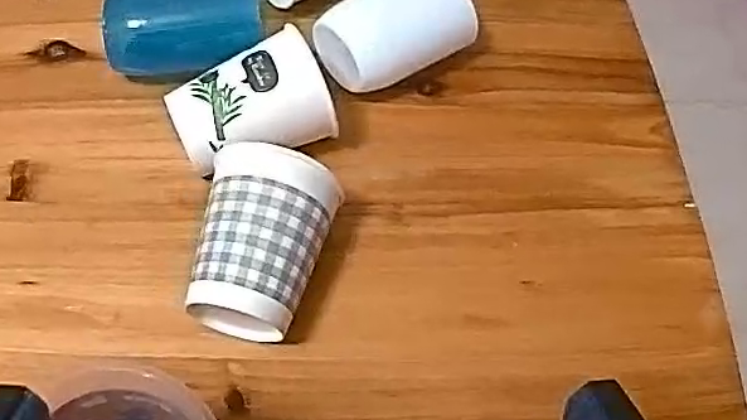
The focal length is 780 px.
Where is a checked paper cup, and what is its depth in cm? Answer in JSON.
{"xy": [263, 235], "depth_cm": 37.2}
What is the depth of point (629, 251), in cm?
41.9
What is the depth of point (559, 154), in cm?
45.9
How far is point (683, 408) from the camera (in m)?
0.364
